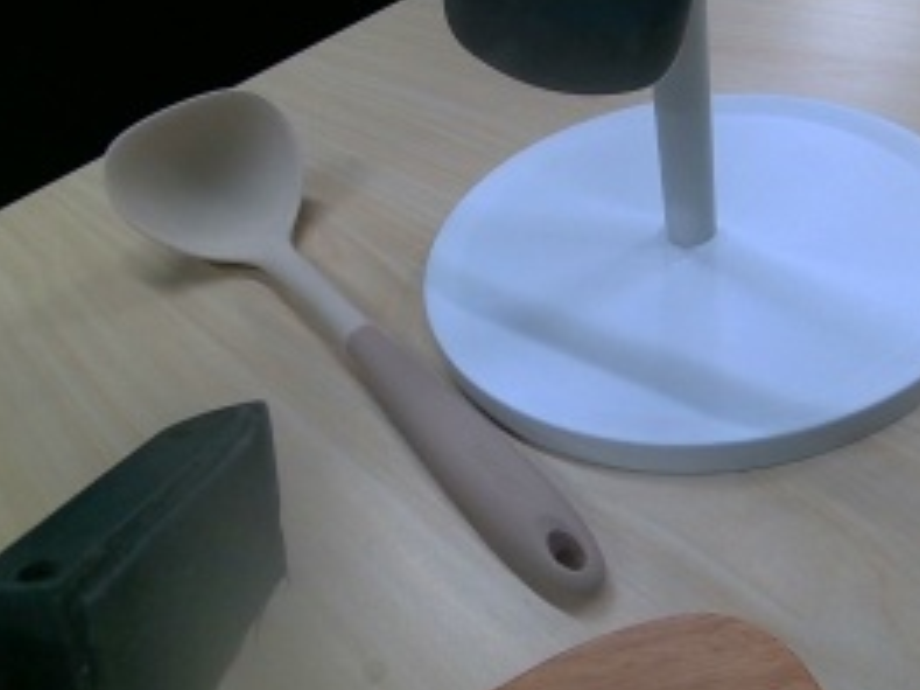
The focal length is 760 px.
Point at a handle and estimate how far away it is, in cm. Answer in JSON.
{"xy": [519, 513], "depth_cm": 21.0}
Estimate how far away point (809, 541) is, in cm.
20.4
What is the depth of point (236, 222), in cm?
36.5
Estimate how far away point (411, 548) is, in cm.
22.6
